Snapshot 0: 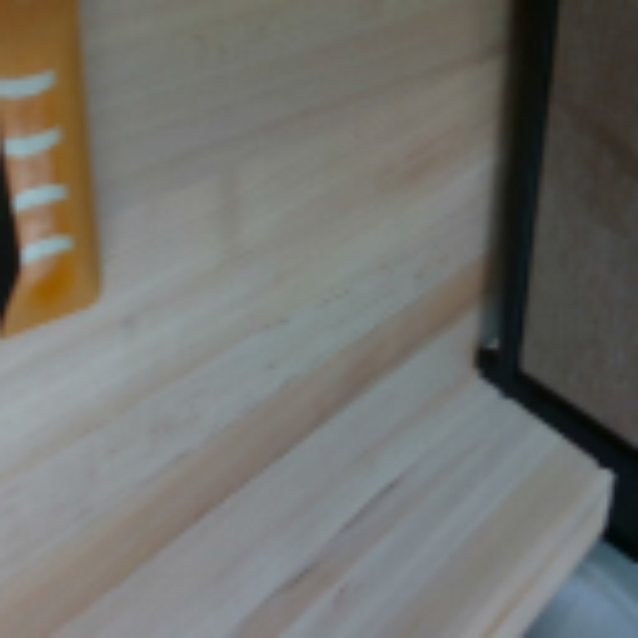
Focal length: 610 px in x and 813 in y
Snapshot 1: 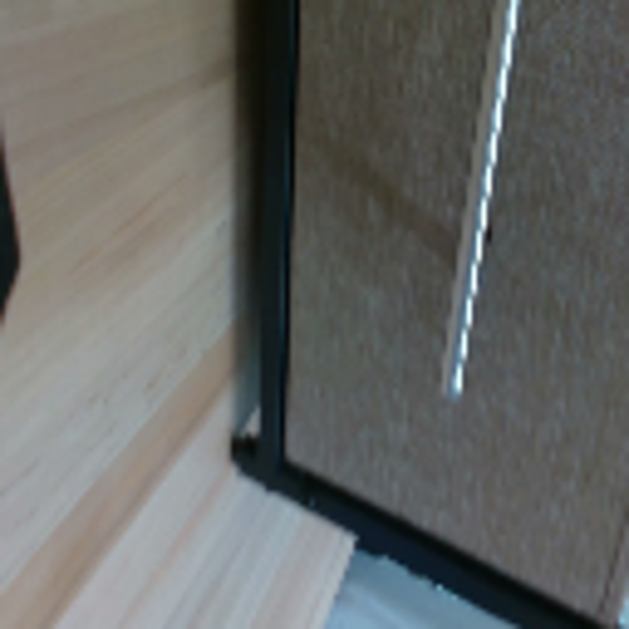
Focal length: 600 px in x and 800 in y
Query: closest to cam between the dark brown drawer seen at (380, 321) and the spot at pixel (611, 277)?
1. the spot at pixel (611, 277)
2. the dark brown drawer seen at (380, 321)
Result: 1
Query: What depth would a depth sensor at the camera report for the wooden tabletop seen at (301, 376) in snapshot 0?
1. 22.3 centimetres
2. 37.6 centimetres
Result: 2
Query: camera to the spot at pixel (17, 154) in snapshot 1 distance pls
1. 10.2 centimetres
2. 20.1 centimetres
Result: 2
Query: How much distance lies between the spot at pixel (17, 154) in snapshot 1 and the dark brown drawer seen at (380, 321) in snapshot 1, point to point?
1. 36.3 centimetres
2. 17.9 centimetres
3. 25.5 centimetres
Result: 2
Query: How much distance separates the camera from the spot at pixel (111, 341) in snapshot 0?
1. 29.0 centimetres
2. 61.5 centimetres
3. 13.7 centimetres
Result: 1
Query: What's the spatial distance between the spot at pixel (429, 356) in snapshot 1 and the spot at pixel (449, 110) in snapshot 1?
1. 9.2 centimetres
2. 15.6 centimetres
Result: 1
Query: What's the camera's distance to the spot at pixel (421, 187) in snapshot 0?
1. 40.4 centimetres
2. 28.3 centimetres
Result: 1
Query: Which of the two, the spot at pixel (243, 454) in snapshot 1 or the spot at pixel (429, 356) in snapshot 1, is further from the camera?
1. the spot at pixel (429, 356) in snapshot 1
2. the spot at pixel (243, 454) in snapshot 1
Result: 2
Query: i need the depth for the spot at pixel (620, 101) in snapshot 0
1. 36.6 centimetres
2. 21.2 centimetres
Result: 1
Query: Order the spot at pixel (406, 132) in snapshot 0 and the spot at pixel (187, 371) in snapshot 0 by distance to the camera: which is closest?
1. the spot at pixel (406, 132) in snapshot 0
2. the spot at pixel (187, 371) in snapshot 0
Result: 2
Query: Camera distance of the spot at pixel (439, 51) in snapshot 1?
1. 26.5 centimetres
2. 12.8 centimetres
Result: 1
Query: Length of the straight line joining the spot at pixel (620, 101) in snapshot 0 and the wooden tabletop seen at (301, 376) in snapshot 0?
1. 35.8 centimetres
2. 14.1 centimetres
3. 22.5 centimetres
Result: 3
